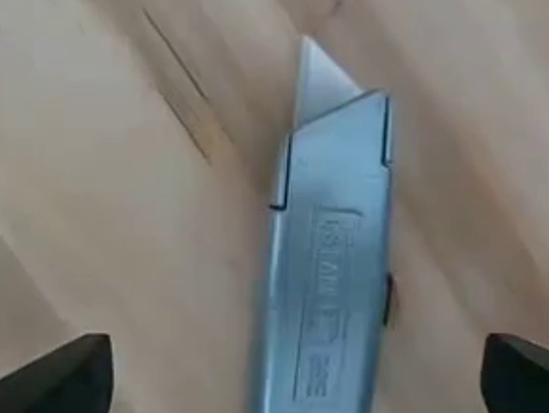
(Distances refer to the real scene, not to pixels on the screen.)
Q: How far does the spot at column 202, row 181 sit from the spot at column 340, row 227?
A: 3.5 cm
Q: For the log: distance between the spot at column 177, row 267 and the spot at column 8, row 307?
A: 4.3 cm
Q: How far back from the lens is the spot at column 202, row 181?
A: 14.7 cm
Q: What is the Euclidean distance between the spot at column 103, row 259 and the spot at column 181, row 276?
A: 1.9 cm
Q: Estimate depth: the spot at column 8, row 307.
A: 14.8 cm
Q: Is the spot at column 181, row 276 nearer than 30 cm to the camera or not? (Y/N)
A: Y
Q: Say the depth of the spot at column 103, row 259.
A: 14.8 cm
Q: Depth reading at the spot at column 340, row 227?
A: 13.6 cm
